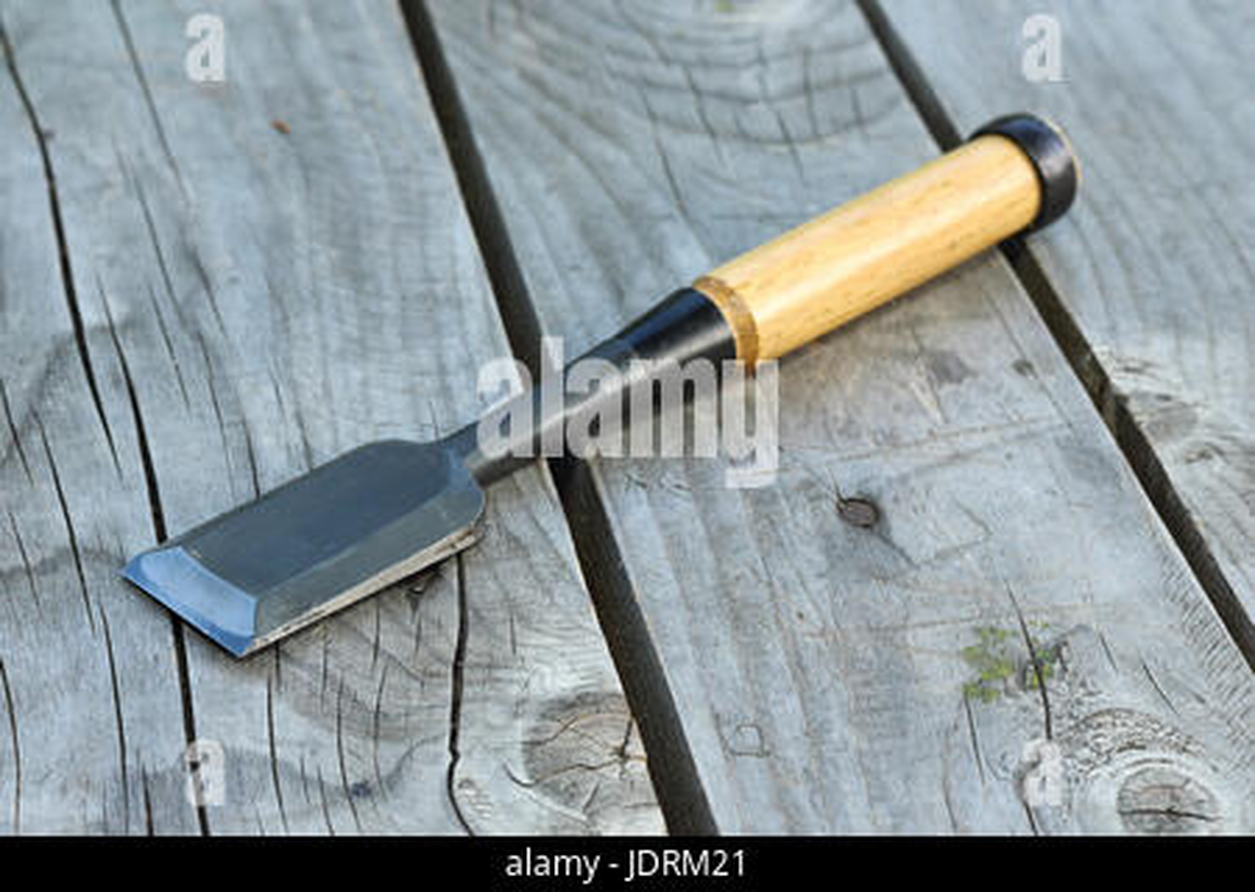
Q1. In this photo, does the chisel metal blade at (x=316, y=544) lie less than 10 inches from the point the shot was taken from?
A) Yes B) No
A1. B) No

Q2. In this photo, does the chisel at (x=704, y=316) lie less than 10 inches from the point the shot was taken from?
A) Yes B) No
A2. B) No

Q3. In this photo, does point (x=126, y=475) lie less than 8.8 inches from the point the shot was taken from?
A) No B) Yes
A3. A) No

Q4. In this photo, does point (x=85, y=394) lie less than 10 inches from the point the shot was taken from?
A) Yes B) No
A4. B) No

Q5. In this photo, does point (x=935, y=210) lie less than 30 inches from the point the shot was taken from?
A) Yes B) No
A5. A) Yes

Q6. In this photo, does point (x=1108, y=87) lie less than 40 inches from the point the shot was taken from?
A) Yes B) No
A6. A) Yes

